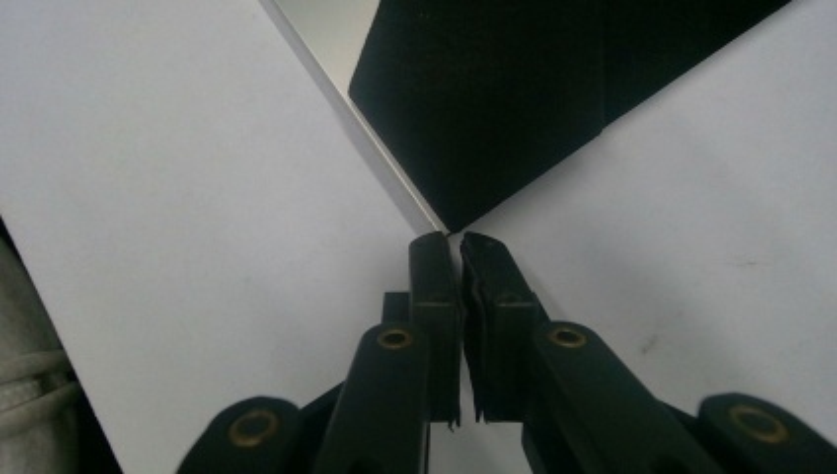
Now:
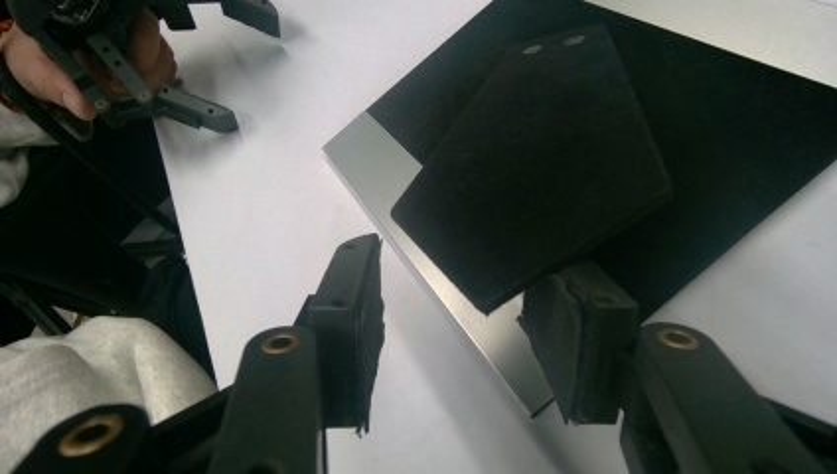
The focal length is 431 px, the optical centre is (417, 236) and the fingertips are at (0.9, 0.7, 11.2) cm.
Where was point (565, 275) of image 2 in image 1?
[576, 59]
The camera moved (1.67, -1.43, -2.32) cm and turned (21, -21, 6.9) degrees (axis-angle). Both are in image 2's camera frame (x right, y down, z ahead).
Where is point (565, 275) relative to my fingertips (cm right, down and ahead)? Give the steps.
Same point in image 1: (576, 59)
Lens distortion: small
Corrected for the turn = (576, 59) rotated by (-21, 21, -6.9) degrees = (749, 179)
Disparity in x = 749 - 565 = 184 px
Pixels from centre = 749 - 417 = 332 px
Depth = (focal length × move right - pixels from centre × move ahead) / disparity = (431 × 1.67 - 332 × (-2.32)) / 184 = (719.77 - (-770.24)) / 184 = 1490.01 / 184 = 8.1 cm
Right of the camera = (x - centre x) × depth / focal length = (565 - 417) × 8.1 / 431 = 2.8 cm
Down from the camera = (y - centre y) × depth / focal length = (275 - 236) × 8.1 / 431 = 0.7 cm
Offset = (right, down, depth) - fingertips = (2.8, 0.7, 8.1) - (0.9, 0.7, 11.2) = (1.9, 0.0, -3.1) cm
Between the fingers? maybe
